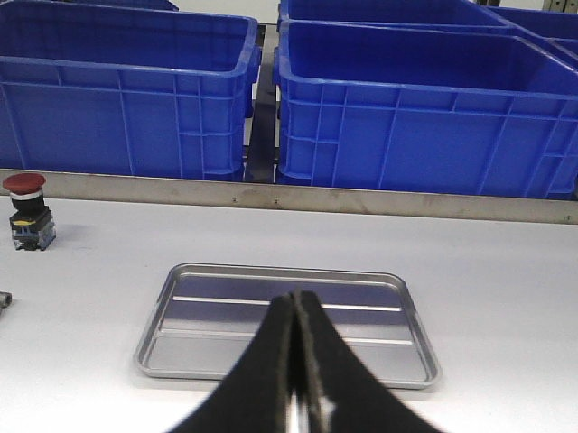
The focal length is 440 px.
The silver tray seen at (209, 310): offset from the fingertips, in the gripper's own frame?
Left 7.4 cm, down 16.0 cm, forward 24.8 cm.
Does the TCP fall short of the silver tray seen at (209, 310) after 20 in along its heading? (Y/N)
N.
